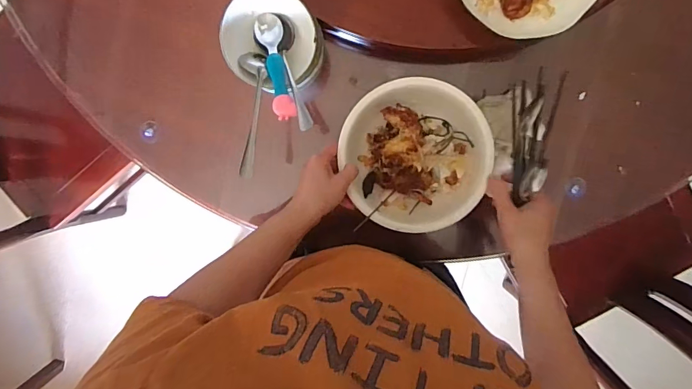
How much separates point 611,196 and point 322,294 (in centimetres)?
50.9

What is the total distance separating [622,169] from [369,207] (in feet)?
1.26

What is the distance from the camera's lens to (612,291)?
3.382ft

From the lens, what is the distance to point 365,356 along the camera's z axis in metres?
0.32

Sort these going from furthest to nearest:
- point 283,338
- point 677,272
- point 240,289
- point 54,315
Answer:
point 54,315
point 677,272
point 240,289
point 283,338

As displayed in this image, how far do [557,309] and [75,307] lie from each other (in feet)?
5.16

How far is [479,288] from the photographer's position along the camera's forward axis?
142.6cm

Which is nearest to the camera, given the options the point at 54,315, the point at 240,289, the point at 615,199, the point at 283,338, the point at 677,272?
the point at 283,338

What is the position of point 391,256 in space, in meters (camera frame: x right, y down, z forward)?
(0.052, 0.070, 0.492)

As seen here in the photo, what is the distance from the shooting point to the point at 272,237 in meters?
0.51

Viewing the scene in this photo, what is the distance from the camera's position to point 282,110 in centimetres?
50.6

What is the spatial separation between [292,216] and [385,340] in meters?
0.22

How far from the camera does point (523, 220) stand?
21.00 inches

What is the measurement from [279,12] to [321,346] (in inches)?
16.28

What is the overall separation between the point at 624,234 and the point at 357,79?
0.76 metres

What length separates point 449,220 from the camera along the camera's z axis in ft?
1.89

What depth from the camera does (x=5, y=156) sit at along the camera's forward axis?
101.0 centimetres

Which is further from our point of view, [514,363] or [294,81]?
[294,81]

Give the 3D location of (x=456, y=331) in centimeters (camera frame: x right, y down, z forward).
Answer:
(9.7, 12.0, 38.1)

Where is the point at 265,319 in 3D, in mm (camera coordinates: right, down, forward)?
(-63, 98, 341)

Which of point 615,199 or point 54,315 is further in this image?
point 54,315

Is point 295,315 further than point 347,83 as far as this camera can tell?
No

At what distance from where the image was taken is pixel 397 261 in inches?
19.02
